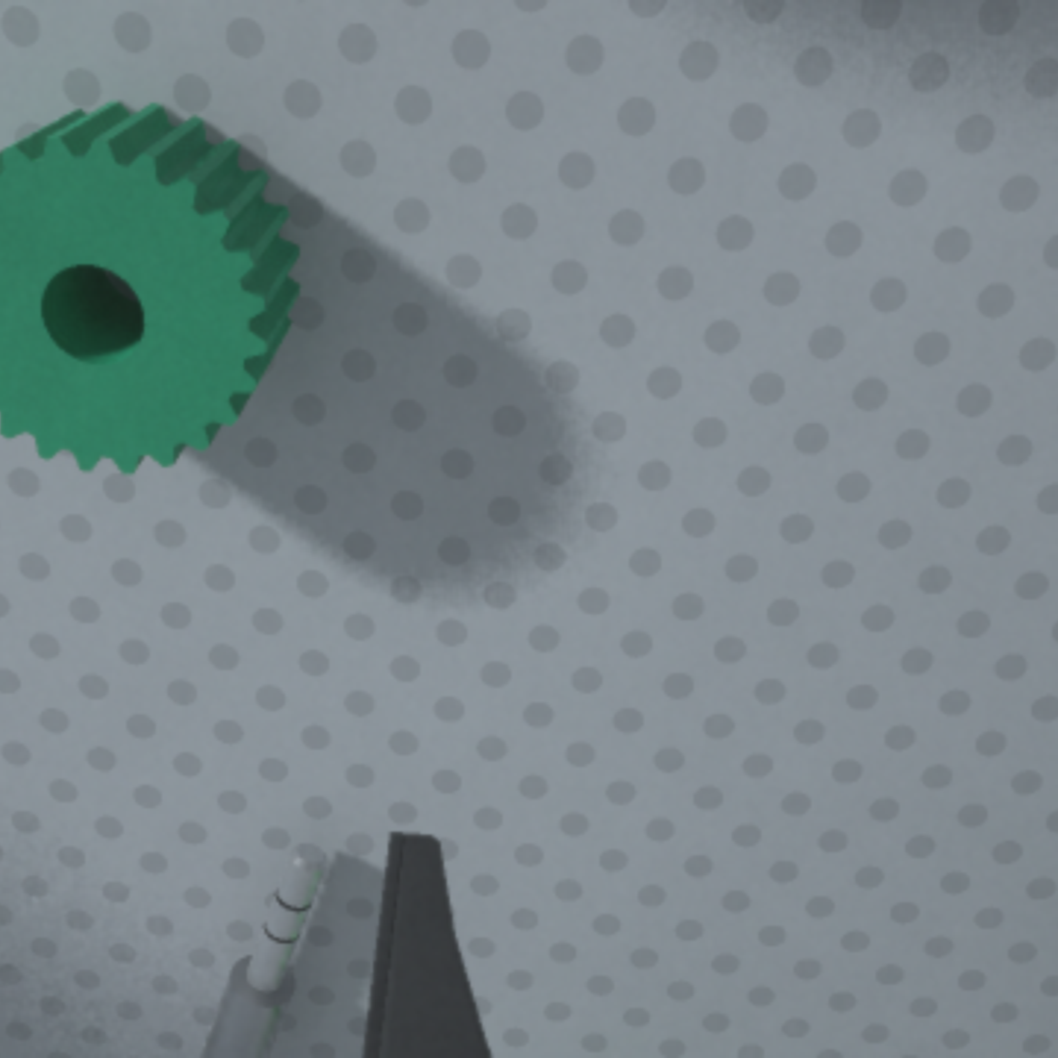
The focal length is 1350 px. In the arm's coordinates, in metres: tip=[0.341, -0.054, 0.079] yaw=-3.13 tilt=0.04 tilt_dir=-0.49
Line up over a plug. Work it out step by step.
Plug: pixel (265, 965)
Where the gripper would land: (245, 456)
Offset right in the picture ≈ 0.000 m
Offset up in the picture ≈ -0.089 m
Picture right, in the arm's axes = (cos(yaw), sin(yaw)) = (cos(-3.13), sin(-3.13)) = (-1.000, -0.012)
Picture up, in the arm's axes = (-sin(yaw), cos(yaw)) = (0.012, -1.000)
Move = offset right × picture right + offset up × picture up = 0.000 × (-1.000, -0.012) + (-0.089) × (0.012, -1.000) = (-0.001, 0.089) m
Goal = tip + move = (0.341, -0.054) + (-0.001, 0.089) = (0.340, 0.035) m
Length of the move = √((-0.001)² + 0.089²) = 0.089 m
Lined up already (within 0.02 m)? 0.089 ≥ 0.02, so no
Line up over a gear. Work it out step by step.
Gear: pixel (80, 318)
Where the gripper would land: (245, 456)
Offset right in the picture ≈ -0.016 m
Offset up in the picture ≈ 0.025 m
Picture right, in the arm's axes = (cos(yaw), sin(yaw)) = (cos(-3.13), sin(-3.13)) = (-1.000, -0.012)
Picture up, in the arm's axes = (-sin(yaw), cos(yaw)) = (0.012, -1.000)
Move = offset right × picture right + offset up × picture up = -0.016 × (-1.000, -0.012) + 0.025 × (0.012, -1.000) = (0.016, -0.025) m
Goal = tip + move = (0.341, -0.054) + (0.016, -0.025) = (0.357, -0.079) m
Length of the move = √(0.016² + (-0.025)²) = 0.030 m
Lined up already (within 0.02 m)? 0.030 ≥ 0.02, so no
